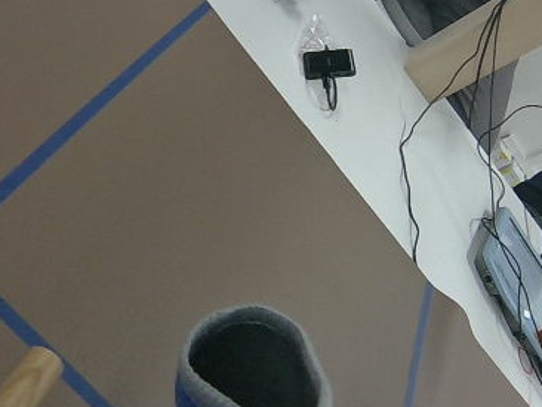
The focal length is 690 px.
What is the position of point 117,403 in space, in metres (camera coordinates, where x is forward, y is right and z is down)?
(0.434, -0.095, 0.124)

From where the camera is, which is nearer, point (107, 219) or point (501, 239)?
point (107, 219)

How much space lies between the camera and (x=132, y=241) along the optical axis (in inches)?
19.33

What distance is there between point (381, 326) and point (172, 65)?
0.326m

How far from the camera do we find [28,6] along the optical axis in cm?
50.0

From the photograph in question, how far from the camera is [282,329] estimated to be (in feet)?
0.750

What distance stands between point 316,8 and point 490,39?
0.342 meters

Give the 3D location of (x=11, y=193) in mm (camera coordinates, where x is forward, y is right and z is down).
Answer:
(431, -164, -7)

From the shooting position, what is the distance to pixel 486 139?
60.27 inches

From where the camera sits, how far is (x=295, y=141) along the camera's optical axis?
709 mm

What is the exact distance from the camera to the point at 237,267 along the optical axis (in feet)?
1.857

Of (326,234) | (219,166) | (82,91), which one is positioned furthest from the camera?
(326,234)

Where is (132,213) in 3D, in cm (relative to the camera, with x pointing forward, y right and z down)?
(50.1, -10.1, 0.7)

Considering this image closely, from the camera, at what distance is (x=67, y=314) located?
43.0 centimetres

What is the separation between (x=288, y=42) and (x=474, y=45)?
0.426 m

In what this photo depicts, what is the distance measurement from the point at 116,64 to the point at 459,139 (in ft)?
3.204

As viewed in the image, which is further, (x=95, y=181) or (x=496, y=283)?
(x=496, y=283)

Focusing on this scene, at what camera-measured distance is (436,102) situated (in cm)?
136.7

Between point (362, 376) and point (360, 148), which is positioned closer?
point (362, 376)

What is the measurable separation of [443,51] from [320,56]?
14.66 inches

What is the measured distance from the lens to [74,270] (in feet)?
1.461

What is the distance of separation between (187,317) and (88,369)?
9.5 cm

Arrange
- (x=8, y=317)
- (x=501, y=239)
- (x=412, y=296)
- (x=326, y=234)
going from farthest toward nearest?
(x=501, y=239) > (x=412, y=296) > (x=326, y=234) > (x=8, y=317)
